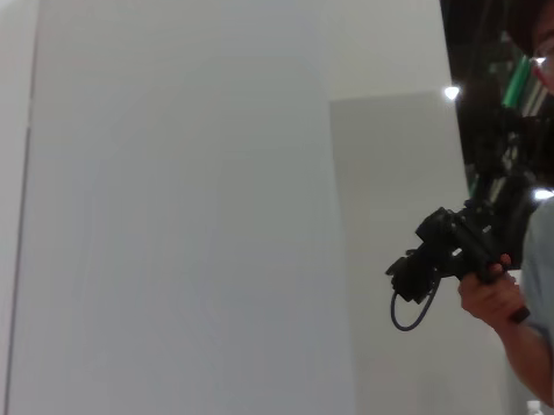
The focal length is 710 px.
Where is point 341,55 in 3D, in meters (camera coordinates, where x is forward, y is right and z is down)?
(2.018, 0.183, -0.433)

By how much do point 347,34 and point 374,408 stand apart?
1.042m

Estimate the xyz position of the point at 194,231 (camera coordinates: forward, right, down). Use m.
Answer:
(0.848, -0.098, 0.029)

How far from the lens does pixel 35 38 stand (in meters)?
0.919

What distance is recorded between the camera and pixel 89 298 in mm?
812

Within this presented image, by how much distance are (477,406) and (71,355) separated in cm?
120.7

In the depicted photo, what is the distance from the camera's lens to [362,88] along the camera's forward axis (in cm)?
197.8

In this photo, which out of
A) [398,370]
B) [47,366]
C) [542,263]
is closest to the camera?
[47,366]

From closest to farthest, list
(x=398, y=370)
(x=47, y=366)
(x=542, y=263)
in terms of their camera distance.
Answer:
1. (x=47, y=366)
2. (x=542, y=263)
3. (x=398, y=370)

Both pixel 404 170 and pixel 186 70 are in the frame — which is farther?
pixel 404 170

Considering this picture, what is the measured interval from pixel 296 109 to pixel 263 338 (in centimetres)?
30.0

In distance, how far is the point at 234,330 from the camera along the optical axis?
2.655ft

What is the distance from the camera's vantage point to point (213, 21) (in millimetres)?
949

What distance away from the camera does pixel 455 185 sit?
6.181 feet

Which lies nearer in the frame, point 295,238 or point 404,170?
point 295,238

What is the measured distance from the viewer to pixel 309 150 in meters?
0.898

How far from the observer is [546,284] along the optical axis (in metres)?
1.070

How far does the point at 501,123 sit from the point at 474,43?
3666 mm

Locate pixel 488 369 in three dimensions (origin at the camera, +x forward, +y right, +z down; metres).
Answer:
(1.741, 0.520, 0.399)

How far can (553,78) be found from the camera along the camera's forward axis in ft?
3.204

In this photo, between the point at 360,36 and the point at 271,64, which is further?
the point at 360,36

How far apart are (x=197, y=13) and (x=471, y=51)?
164.58 inches

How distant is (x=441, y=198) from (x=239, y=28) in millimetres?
1066
